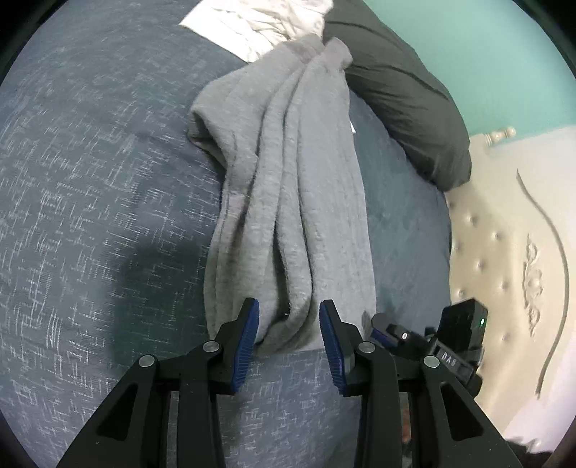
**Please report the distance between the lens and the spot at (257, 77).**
about 17.8 cm

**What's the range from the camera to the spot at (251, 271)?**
about 12.9 cm

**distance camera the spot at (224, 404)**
about 13.5 cm

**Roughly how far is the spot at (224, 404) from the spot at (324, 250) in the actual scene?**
about 14.4 cm

